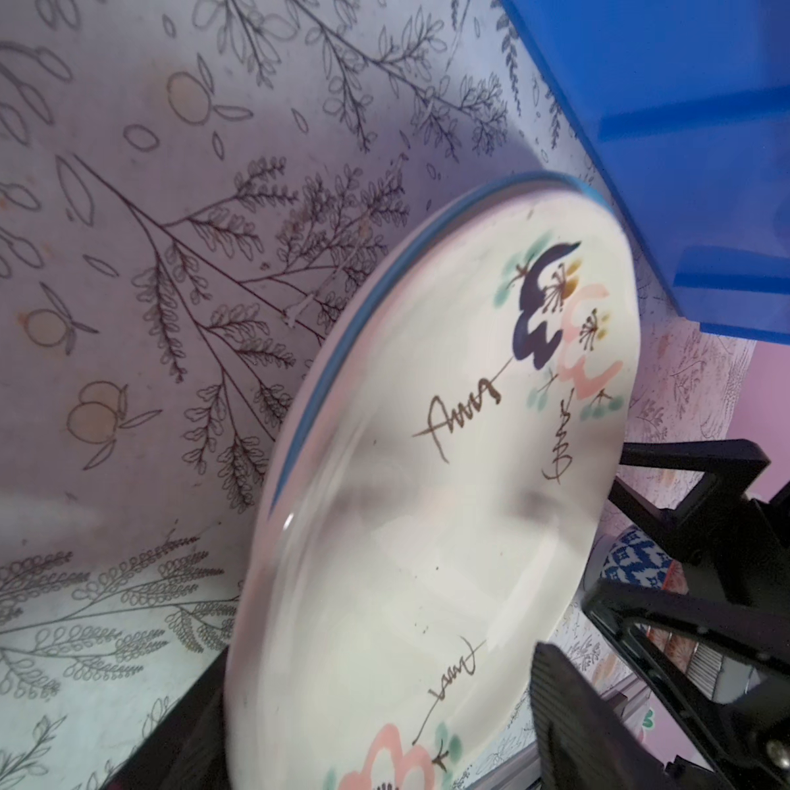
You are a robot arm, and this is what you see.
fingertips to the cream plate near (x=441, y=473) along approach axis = 5.0 cm
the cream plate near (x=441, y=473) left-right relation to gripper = Right
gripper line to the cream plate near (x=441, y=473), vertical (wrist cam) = 1.3 cm up
